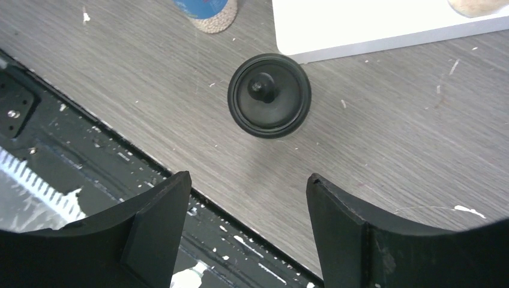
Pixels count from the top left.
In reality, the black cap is 0.06 metres wide.
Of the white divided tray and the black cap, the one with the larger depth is the white divided tray.
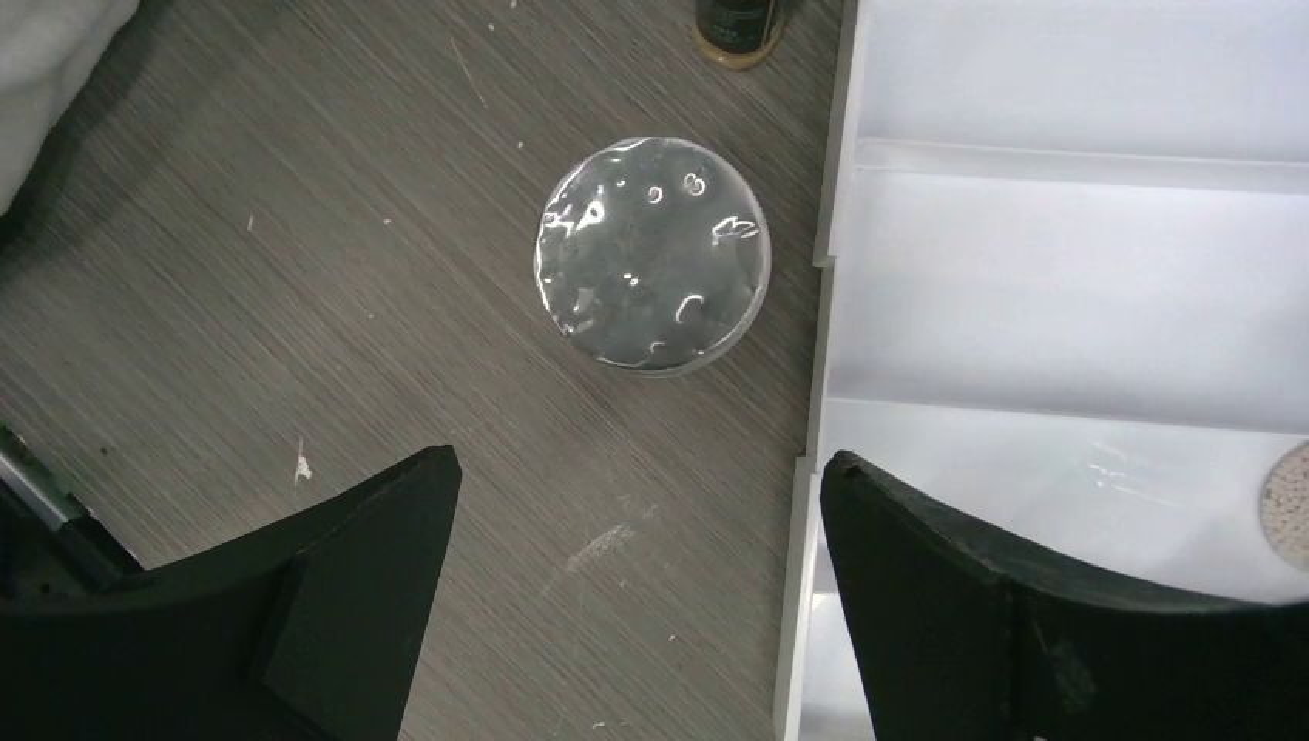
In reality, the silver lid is 0.06 metres wide.
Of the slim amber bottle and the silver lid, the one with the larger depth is the slim amber bottle.
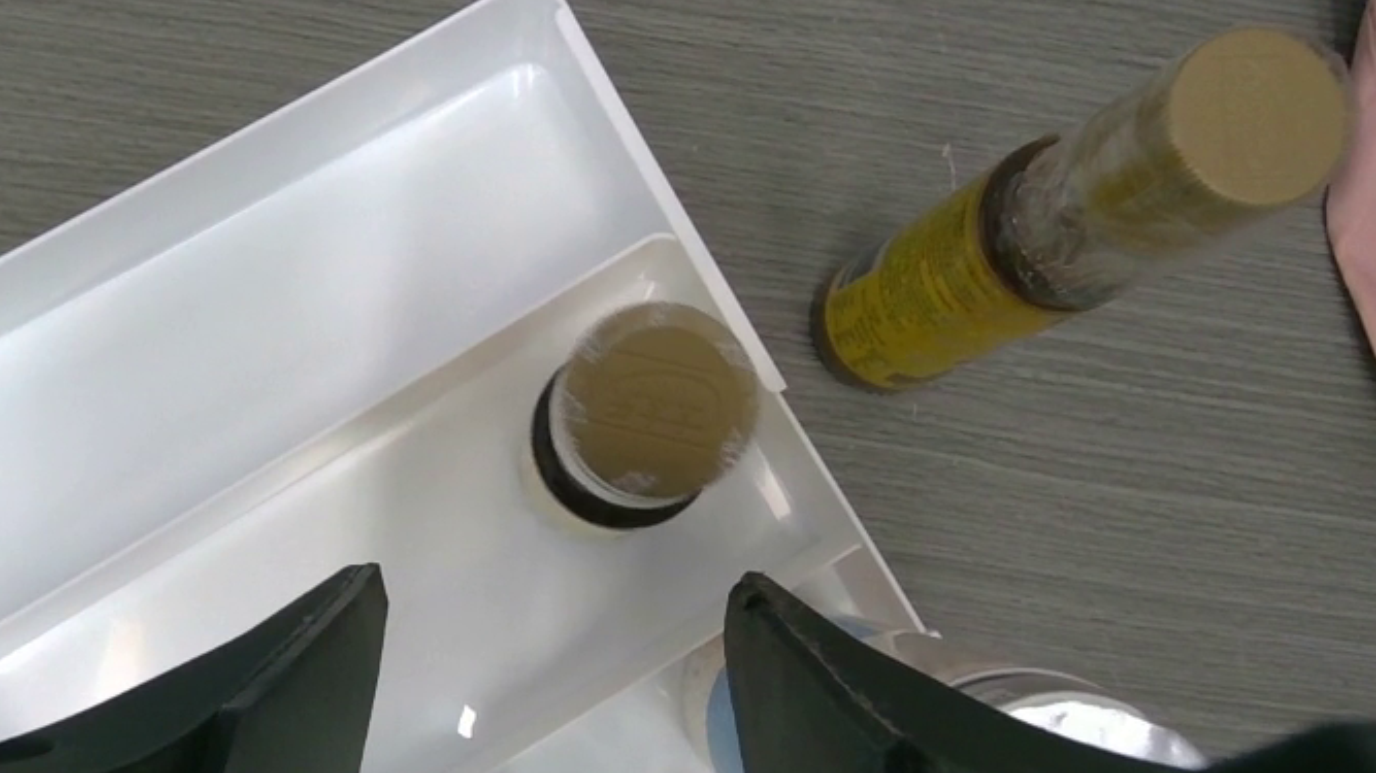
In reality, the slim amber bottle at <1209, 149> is 0.03 metres wide.
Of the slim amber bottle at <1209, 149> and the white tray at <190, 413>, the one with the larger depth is the white tray.
